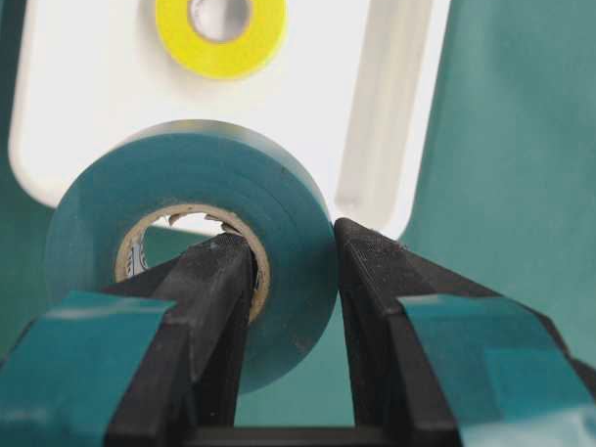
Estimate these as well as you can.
How much farther off is the spot at pixel [407, 174] than the spot at pixel [61, 261]? Tell me briefly. Close to 19.2 centimetres.
how much further is the spot at pixel [119, 28] than the spot at pixel [178, 325] from the cam
Answer in a sentence. It's 28.0 centimetres farther away.
Which is closer to where the photo was taken from, the spot at pixel [590, 96] or the spot at pixel [267, 316]? Answer in a sentence. The spot at pixel [267, 316] is closer to the camera.
What's the z-distance of the spot at pixel [350, 270] from the camera? Tell me briefly. Close to 13.5 centimetres.
